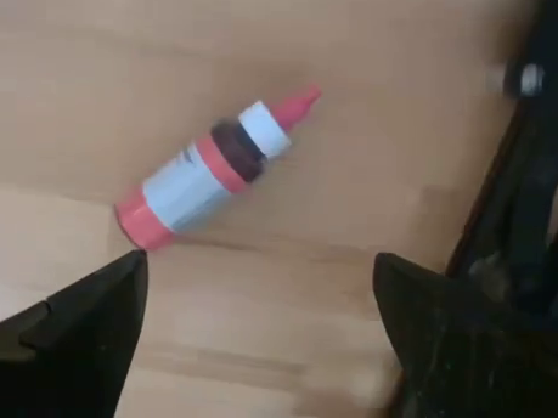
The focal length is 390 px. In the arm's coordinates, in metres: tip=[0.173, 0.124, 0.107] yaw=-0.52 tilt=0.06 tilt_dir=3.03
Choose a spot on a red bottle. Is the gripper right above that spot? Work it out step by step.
Red bottle: at (206, 169)
Going straight down, the gripper lands at: (261, 164)
Gap right in the image ≈ -0.028 m
Gap up in the image ≈ -0.002 m
Image right, in the arm's axes = (cos(yaw), sin(yaw)) = (cos(-0.52), sin(-0.52)) = (0.868, -0.497)
Image up, in the arm's axes = (-sin(yaw), cos(yaw)) = (0.497, 0.868)
Move = gap right × image right + gap up × image up = -0.028 × (0.868, -0.497) + (-0.002) × (0.497, 0.868) = (-0.025, 0.012) m
Goal = tip + move = (0.173, 0.124) + (-0.025, 0.012) = (0.148, 0.136) m
Distance to move = √((-0.025)² + 0.012²) = 0.028 m
Lined up (within 0.02 m)? 0.028 ≥ 0.02, so no
